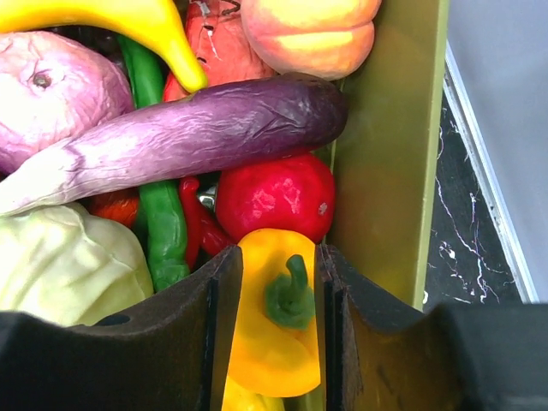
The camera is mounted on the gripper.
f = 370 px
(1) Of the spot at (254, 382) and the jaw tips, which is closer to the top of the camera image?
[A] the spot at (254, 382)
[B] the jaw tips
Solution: [B] the jaw tips
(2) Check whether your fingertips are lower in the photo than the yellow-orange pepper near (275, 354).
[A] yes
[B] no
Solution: [B] no
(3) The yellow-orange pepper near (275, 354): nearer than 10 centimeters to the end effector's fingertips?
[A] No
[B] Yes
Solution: [B] Yes
